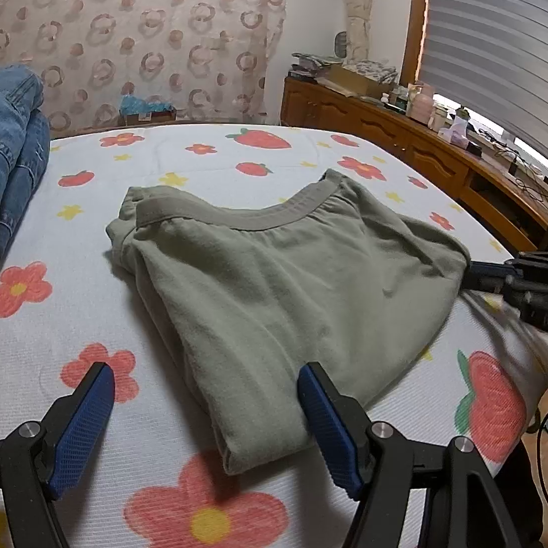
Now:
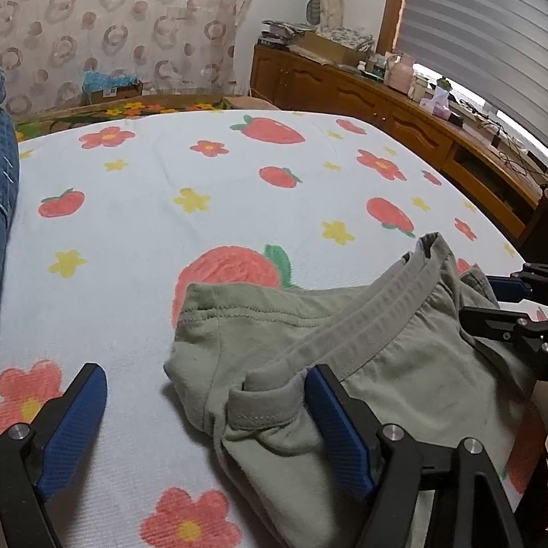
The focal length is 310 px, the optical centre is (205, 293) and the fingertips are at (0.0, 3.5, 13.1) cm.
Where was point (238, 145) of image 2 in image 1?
[227, 148]
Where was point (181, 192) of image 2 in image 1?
[166, 175]
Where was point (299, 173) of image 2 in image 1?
[273, 167]
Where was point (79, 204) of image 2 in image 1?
[89, 179]
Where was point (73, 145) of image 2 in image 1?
[94, 144]
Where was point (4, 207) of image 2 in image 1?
[32, 172]
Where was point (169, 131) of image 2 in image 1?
[172, 136]
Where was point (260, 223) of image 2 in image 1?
[223, 196]
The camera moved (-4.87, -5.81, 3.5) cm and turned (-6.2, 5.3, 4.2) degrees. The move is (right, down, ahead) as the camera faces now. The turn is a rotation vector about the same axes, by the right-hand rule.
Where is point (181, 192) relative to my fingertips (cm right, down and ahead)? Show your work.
Same point in image 1: (166, 175)
Lens distortion: small
Corrected for the turn = (166, 175) rotated by (6.2, -5.3, -4.2) degrees = (123, 137)
Shift in x = 123 - 181 = -58 px
Pixels from centre = 123 - 205 = -82 px
Depth = (focal length * move right - pixels from centre * move ahead) / shift = (310 * (-4.87) - (-82) * 3.5) / (-58) = (-1509.7 - (-287)) / (-58) = -1222.7 / (-58) = 21.1 cm
Right of the camera ~ -1.7 cm
Down from the camera ~ -7.1 cm
Offset = (right, down, depth) - fingertips = (-1.7, -7.1, 21.1) - (0.0, 3.5, 13.1) = (-1.7, -10.6, 8.0) cm
Would closing now pinch that exact spot? no
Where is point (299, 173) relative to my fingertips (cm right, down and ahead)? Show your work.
Same point in image 1: (273, 167)
Lens distortion: large, but it has little effect on this depth
Corrected for the turn = (273, 167) rotated by (6.2, -5.3, -4.2) degrees = (235, 124)
Shift in x = 235 - 299 = -64 px
Pixels from centre = 235 - 205 = 30 px
Depth = (focal length * move right - pixels from centre * move ahead) / shift = (310 * (-4.87) - 30 * 3.5) / (-64) = (-1509.7 - 105) / (-64) = -1614.7 / (-64) = 25.2 cm
Right of the camera ~ 8.4 cm
Down from the camera ~ -10.8 cm
Offset = (right, down, depth) - fingertips = (8.4, -10.8, 25.2) - (0.0, 3.5, 13.1) = (8.4, -14.3, 12.1) cm
Would closing now pinch that exact spot? no
